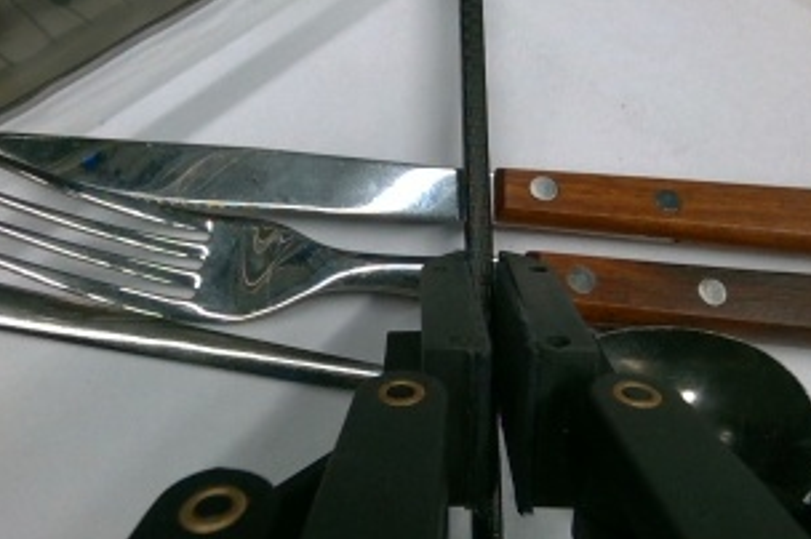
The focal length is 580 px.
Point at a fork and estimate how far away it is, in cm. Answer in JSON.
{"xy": [249, 268], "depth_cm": 11.7}
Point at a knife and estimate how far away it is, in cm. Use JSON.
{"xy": [222, 180], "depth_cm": 12.4}
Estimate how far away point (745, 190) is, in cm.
12.7
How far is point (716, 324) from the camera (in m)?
0.115
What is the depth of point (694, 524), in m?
0.050
